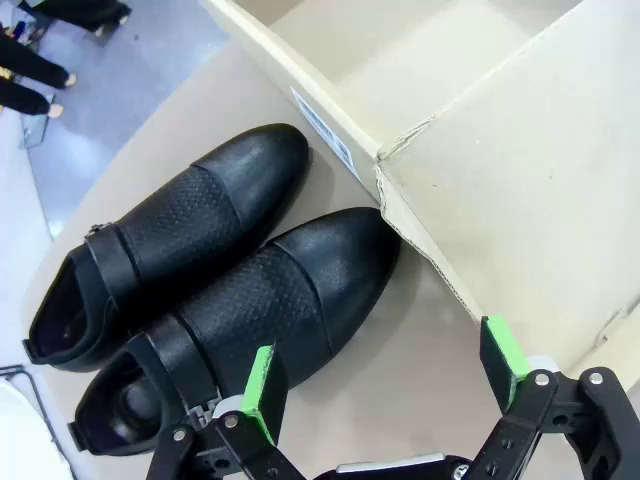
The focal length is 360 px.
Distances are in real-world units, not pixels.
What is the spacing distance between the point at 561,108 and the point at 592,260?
9.3cm

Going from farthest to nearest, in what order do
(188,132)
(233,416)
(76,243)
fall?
(76,243)
(188,132)
(233,416)

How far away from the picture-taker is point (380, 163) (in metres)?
0.14

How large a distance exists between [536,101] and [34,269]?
2.24 metres

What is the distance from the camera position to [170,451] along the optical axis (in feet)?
0.27

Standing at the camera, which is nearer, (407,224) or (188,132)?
(407,224)

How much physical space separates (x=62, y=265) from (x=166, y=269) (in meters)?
0.09

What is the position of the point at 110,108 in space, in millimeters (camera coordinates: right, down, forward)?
(-1081, -704, 1550)

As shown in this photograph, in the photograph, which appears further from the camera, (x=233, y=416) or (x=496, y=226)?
(x=496, y=226)

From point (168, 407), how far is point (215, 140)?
0.22 meters

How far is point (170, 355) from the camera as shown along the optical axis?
18.7 cm

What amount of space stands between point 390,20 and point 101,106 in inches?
73.73

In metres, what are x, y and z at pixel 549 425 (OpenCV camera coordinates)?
(0.067, 0.052, 0.082)

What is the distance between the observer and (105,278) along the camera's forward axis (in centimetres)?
20.1

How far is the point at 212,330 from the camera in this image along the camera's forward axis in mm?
201

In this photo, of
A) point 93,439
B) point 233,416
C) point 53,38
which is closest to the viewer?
point 233,416

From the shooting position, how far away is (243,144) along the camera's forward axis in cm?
25.0

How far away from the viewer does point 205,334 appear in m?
0.20

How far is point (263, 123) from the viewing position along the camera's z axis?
287 mm

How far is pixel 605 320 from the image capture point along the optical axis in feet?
0.65

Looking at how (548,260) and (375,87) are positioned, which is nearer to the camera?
(548,260)

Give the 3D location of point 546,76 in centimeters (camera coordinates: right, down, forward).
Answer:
(10.2, -7.7, 12.9)

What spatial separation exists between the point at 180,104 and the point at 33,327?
9.48 inches
